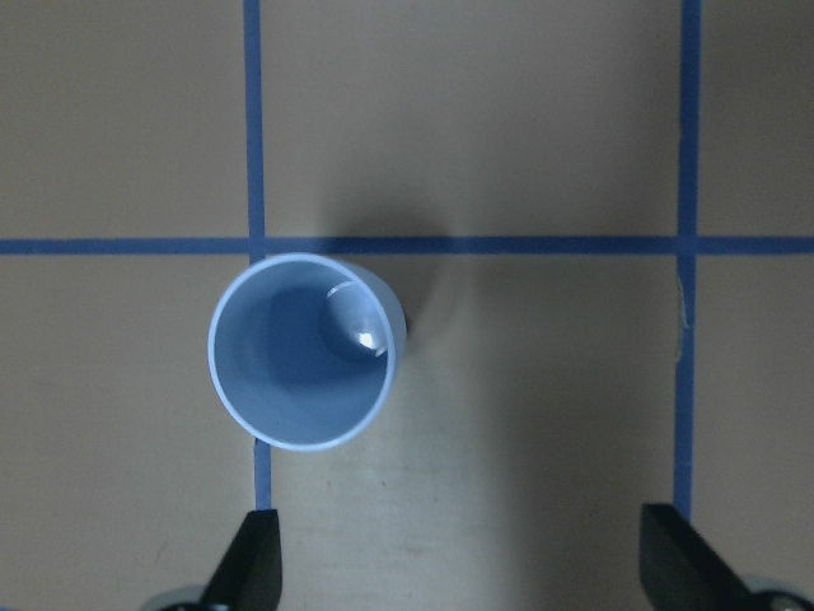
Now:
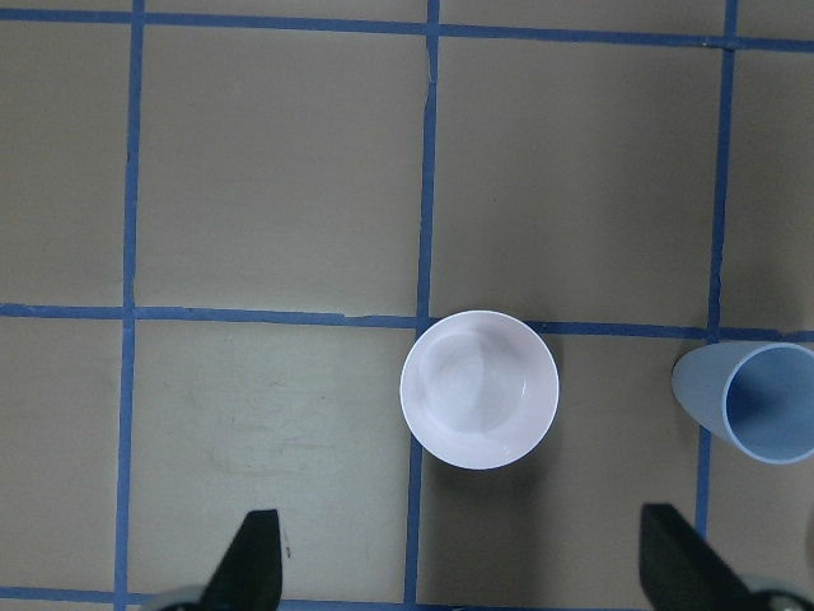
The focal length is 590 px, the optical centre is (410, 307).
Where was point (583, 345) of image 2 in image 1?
out of view
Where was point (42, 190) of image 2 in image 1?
[148, 477]
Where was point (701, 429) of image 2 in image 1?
out of view
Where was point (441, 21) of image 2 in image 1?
[701, 231]
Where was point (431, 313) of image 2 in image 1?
out of view
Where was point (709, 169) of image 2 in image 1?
out of view
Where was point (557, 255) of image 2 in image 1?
out of view
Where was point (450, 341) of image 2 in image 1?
out of view
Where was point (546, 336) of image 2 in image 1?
out of view
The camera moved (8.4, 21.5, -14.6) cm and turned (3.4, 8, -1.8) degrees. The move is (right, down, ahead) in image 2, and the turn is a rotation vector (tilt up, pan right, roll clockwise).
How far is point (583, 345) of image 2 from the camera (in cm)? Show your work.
In image 1: out of view, so can't triangulate
Depth by eye ~ 48.6 cm
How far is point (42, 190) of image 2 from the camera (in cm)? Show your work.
In image 1: (148, 477)
Lens distortion: small
With the camera's turn undone = (148, 477) rotated by (-3.4, -8, 1.8) degrees = (29, 520)
Disparity in y = 520 - 190 = 330 px
Pixels from centre = 520 - 307 = 213 px
Depth = (focal length * move down - pixels from centre * move ahead) / disparity = (590 * 21.5 - 213 * (-14.6)) / 330 = (12685 - (-3109.8)) / 330 = 15794.8 / 330 = 47.9 cm
